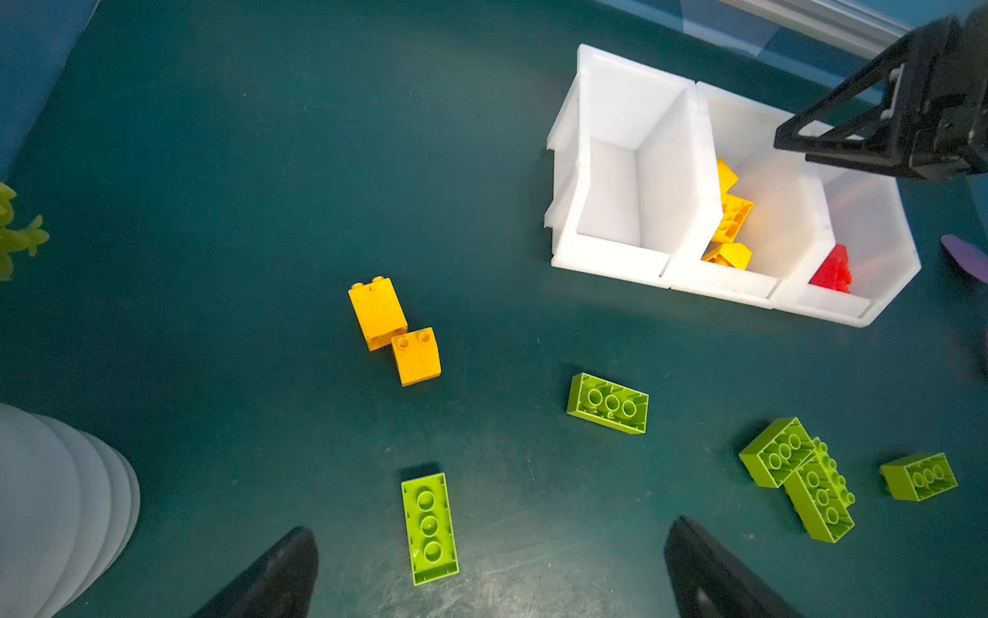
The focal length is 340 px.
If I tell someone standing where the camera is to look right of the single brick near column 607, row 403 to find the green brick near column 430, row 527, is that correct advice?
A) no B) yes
A)
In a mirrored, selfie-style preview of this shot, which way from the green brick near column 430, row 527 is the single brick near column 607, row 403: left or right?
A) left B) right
A)
